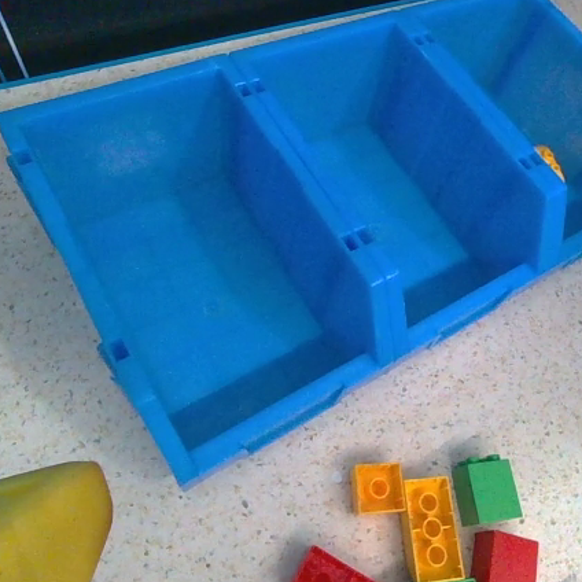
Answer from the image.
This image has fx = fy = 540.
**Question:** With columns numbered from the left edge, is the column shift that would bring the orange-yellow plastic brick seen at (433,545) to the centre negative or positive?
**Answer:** Negative

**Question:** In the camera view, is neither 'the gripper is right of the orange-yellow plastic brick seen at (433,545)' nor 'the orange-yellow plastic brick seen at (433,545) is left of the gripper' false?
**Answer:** No

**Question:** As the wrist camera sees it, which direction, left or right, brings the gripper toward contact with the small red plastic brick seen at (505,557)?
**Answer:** Right

